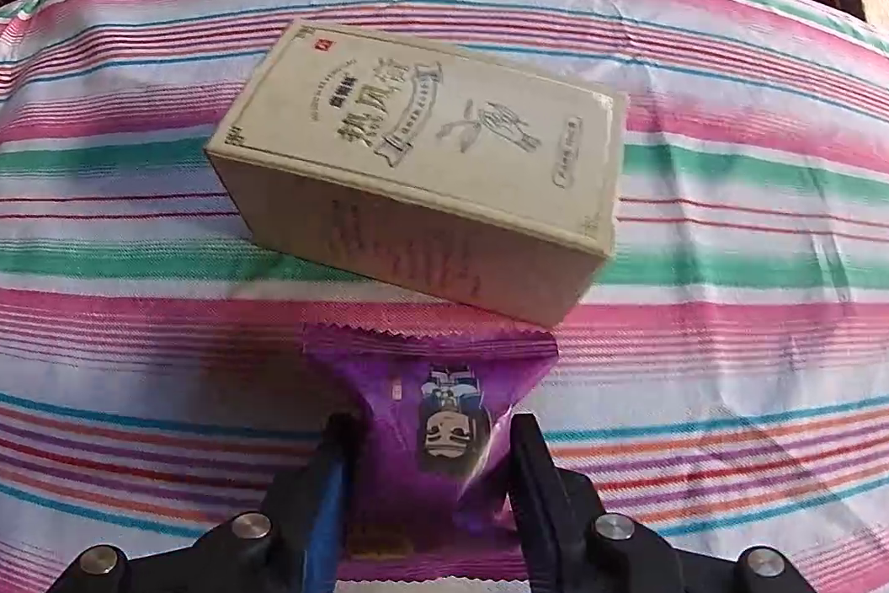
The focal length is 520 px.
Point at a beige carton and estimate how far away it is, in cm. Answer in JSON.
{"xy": [433, 173], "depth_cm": 10.9}
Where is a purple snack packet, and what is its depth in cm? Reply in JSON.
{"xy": [433, 425], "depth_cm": 9.7}
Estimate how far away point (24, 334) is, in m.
0.14
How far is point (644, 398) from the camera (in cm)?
13.9
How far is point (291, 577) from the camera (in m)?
0.07
